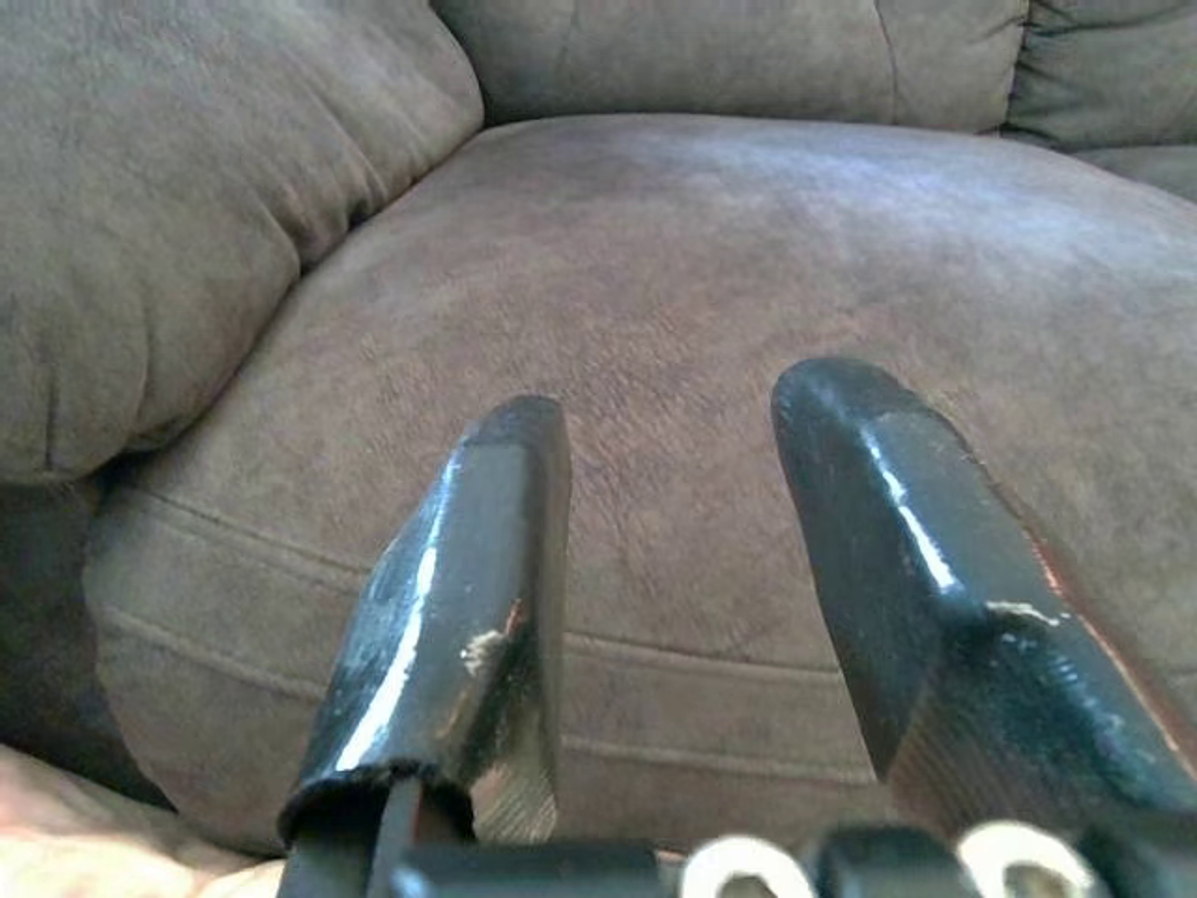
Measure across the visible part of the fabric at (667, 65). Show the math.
Actual size ~ 44.2 cm
Opposite edges: (475, 65), (1012, 65)
Size in pixels = 1012 - 475 = 537 px
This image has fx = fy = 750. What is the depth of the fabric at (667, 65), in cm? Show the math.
Depth = focal length * actual size / size in pixels = 750 * 44.2 / 537 = 61.7 cm
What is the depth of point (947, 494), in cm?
6.3
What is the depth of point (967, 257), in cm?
31.3
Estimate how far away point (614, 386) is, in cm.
25.6
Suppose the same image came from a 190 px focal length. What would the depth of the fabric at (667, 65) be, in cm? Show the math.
Depth = focal length * actual size / size in pixels = 190 * 44.2 / 537 = 15.6 cm
